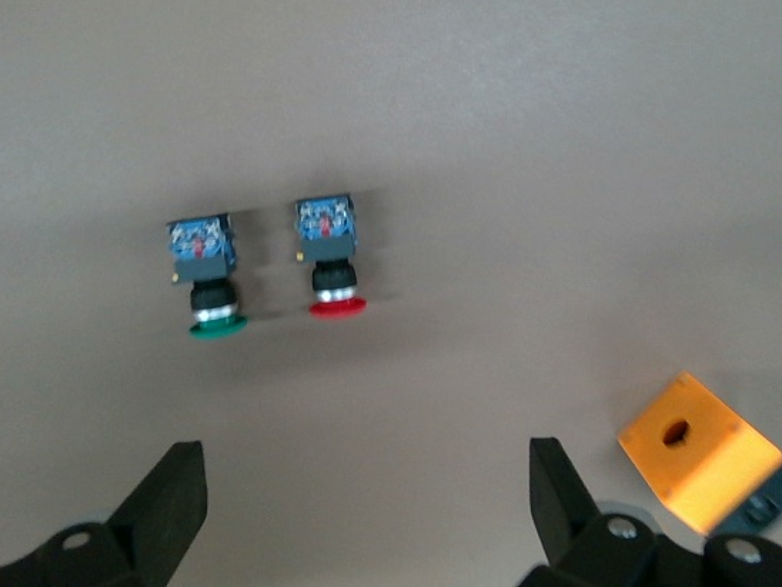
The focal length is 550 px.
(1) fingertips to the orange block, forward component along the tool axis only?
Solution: ~6.9 inches.
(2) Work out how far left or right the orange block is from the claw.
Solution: Right 7.7 inches.
